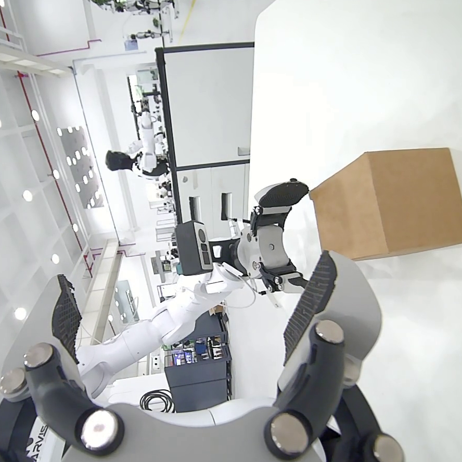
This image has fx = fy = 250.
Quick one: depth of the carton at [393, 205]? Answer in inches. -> 7.5 inches
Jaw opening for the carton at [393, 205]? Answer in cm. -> 8.5 centimetres
